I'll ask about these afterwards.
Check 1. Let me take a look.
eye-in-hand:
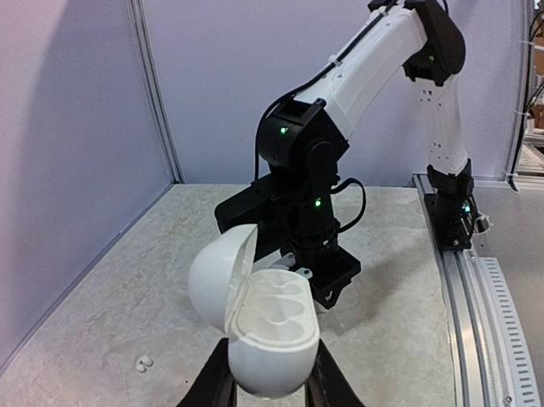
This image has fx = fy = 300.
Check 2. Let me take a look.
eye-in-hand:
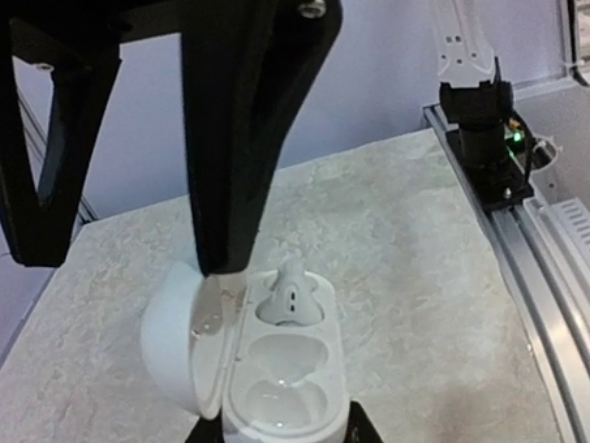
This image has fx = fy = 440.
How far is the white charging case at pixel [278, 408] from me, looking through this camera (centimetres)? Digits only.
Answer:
7.6
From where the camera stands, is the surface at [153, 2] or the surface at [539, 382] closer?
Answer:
surface at [153, 2]
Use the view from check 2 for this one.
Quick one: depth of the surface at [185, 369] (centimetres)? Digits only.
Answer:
7.3
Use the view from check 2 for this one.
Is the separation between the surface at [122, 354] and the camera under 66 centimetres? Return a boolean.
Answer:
True
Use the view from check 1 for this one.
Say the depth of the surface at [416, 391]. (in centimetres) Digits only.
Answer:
28.6
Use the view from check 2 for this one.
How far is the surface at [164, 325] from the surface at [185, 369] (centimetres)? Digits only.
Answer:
0.9
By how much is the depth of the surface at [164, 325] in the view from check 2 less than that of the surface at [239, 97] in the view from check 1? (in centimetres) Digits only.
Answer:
68.9
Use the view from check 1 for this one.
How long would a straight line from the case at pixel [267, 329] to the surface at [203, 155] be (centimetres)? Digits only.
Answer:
87.2
